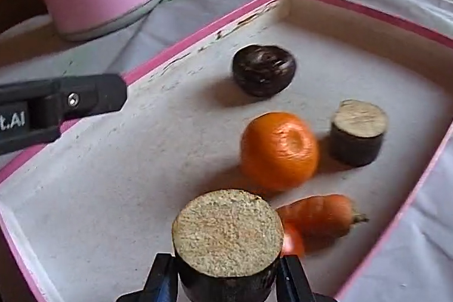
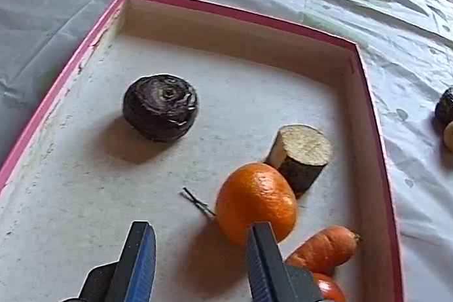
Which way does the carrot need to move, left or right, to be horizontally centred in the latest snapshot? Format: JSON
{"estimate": "left"}

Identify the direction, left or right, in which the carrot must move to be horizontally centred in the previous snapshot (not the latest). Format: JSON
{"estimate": "left"}

